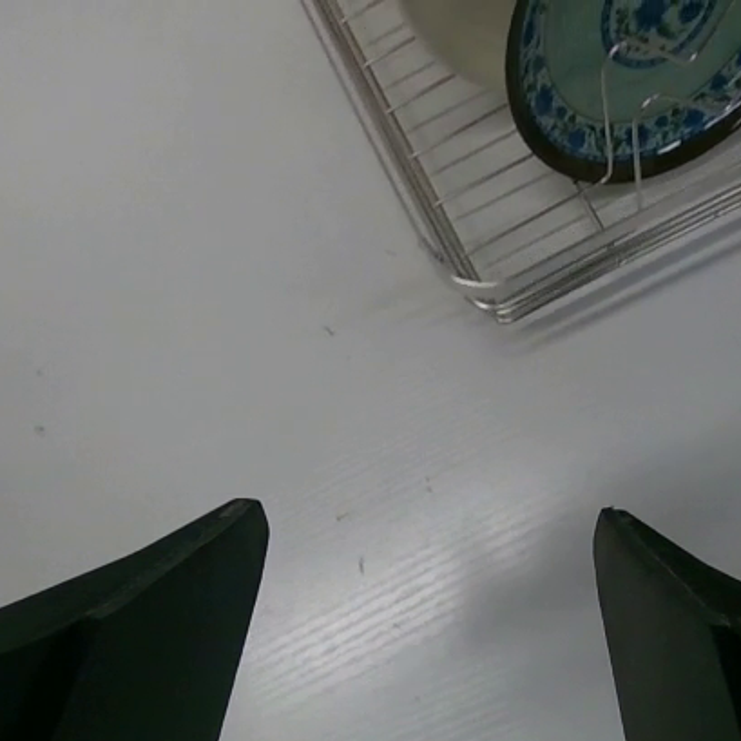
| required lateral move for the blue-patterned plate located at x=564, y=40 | right |
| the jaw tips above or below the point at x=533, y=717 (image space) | above |
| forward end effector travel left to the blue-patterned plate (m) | 0.228 |
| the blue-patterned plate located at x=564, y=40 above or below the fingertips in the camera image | above |
